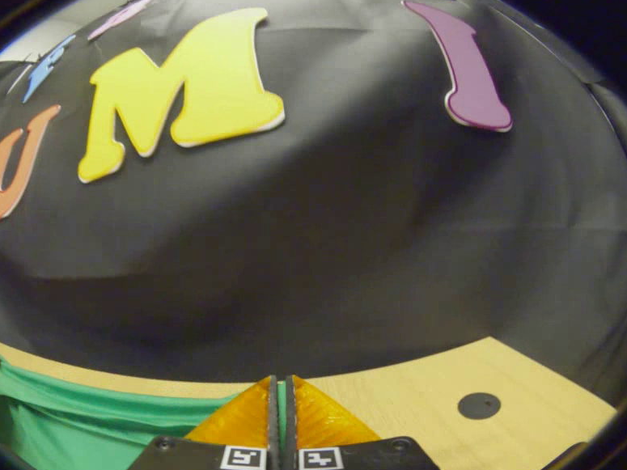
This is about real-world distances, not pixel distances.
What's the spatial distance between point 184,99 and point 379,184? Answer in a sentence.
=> Point 379,184 lies at a distance from point 184,99 of about 0.277 meters.
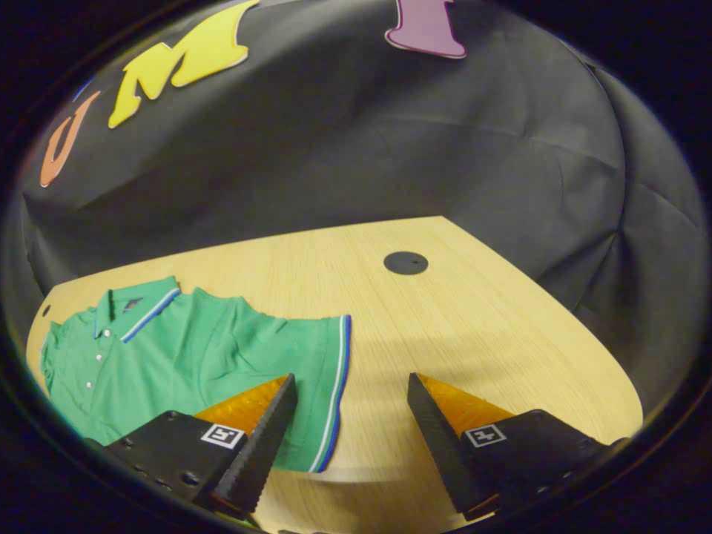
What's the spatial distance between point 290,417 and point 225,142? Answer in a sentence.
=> Point 225,142 lies at a distance from point 290,417 of about 0.404 meters.
